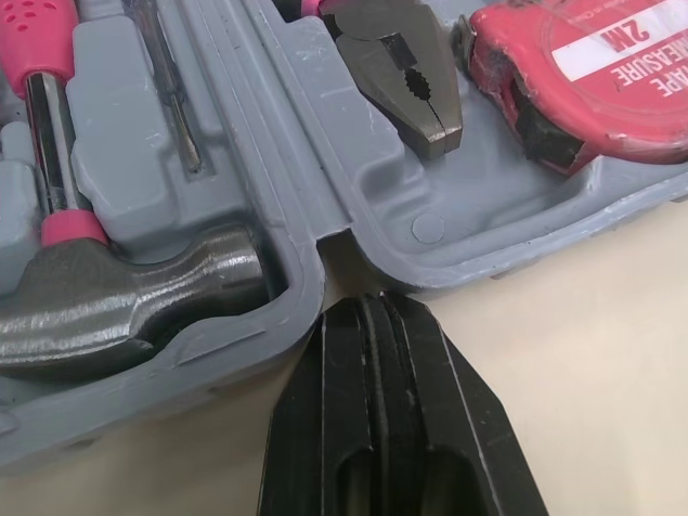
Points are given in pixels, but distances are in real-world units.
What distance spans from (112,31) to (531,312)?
0.433 feet

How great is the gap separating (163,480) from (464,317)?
74 millimetres

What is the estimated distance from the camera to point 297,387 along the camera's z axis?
2.52 inches

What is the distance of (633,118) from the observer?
90 millimetres

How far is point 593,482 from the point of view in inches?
3.39

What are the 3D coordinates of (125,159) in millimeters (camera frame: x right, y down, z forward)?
(-49, -22, 94)

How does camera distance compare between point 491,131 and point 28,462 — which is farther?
point 491,131

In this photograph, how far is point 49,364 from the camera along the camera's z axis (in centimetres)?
7.5

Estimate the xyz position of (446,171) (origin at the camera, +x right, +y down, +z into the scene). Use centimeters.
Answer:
(2.7, -2.2, 10.9)

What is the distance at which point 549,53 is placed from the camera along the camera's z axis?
98 mm

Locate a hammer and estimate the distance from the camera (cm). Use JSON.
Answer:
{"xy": [118, 297], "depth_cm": 8.0}

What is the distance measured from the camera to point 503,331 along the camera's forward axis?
0.097 meters

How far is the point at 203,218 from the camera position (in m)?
0.093

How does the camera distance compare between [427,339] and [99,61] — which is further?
[99,61]

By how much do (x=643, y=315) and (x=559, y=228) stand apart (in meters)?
0.036

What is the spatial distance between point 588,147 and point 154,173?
0.097 meters

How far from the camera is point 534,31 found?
0.331ft

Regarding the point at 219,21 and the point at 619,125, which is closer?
the point at 619,125
